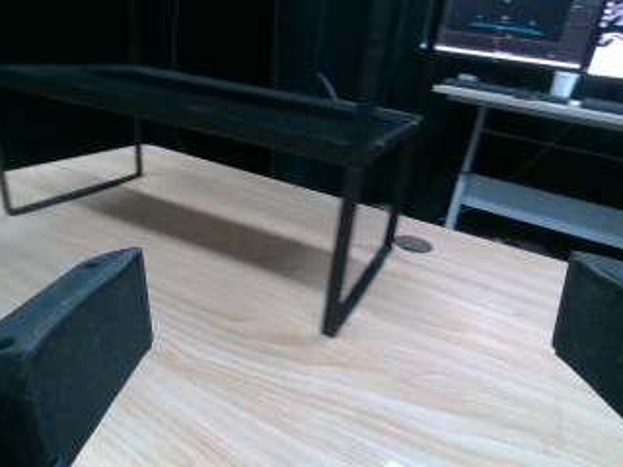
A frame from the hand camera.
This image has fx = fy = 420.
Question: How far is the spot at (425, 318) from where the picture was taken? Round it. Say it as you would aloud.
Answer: Thirty-nine centimetres

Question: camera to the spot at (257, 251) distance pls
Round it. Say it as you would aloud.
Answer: Forty-seven centimetres

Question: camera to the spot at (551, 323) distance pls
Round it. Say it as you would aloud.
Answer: Forty centimetres

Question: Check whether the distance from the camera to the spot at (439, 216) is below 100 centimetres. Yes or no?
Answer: No

